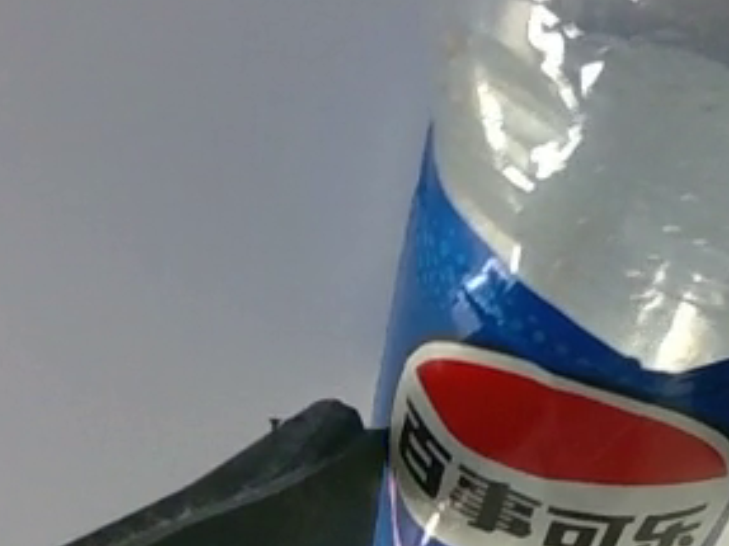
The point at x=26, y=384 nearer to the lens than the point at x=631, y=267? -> No
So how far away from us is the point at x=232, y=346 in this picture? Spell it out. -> Eighteen centimetres
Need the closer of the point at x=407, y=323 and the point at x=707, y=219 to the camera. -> The point at x=707, y=219
